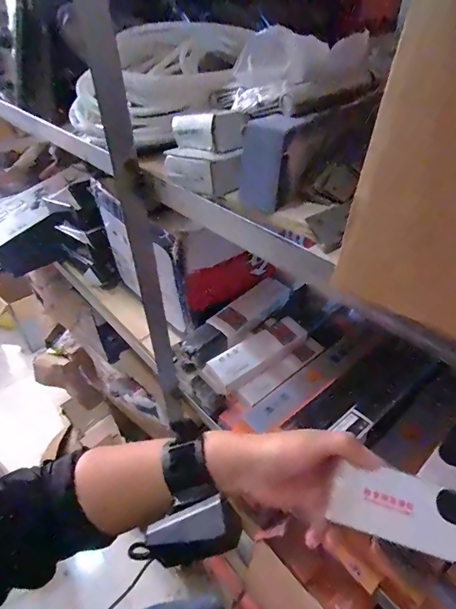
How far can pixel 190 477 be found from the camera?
0.984ft

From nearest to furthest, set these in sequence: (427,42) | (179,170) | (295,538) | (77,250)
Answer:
(427,42), (179,170), (295,538), (77,250)

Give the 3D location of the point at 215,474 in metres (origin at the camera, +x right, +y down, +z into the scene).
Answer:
(-0.010, 0.134, 0.296)

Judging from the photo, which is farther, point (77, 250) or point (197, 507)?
point (77, 250)

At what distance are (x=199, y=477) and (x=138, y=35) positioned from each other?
1.648 ft

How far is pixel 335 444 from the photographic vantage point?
273 millimetres

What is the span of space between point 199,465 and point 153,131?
0.344 meters

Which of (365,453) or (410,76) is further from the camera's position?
(365,453)

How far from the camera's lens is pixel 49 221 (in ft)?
2.538

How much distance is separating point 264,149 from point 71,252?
0.668 metres

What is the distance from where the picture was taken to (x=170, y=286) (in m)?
0.570

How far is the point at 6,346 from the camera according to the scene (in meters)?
2.115

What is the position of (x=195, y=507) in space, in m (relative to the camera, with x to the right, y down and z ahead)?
(-0.025, 0.154, 0.285)

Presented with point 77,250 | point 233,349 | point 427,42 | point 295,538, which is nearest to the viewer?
point 427,42

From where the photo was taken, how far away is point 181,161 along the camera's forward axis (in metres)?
0.336

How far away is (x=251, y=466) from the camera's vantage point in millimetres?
291

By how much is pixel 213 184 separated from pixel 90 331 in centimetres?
81.7

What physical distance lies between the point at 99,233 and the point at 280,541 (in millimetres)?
629

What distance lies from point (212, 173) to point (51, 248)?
614 millimetres

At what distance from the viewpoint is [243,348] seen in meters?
0.505

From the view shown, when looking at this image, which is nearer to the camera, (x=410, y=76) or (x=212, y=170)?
(x=410, y=76)

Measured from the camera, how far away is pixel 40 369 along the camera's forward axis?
3.764ft

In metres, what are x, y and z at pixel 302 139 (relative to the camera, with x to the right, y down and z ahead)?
(0.055, -0.122, 0.276)
